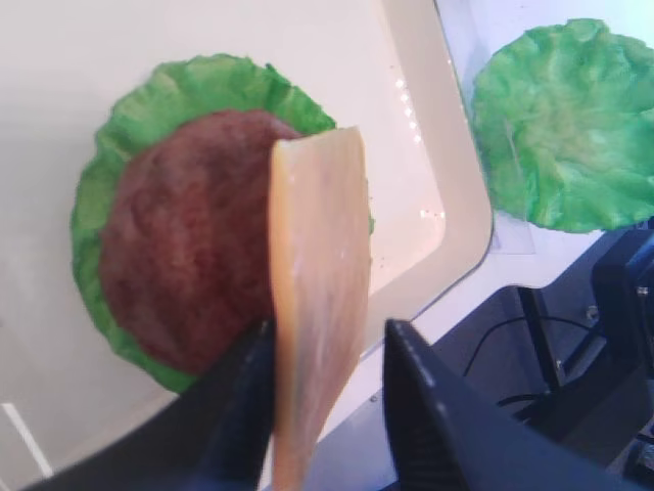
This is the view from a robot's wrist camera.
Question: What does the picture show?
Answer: A dark gripper holds a pale orange-tan piece over a brown patty on a green lettuce-like leaf in a cream tray, with another green leaf lying outside the tray.

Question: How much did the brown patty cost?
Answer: Can't tell from the photo.

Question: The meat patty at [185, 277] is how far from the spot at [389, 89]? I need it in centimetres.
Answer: It comes to 15.8 centimetres.

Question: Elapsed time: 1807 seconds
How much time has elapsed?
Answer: 1807 seconds have elapsed.

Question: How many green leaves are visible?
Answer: Two.

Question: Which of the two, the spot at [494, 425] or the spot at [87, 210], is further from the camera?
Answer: I think the spot at [87, 210].

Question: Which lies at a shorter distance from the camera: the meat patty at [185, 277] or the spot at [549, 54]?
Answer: The meat patty at [185, 277].

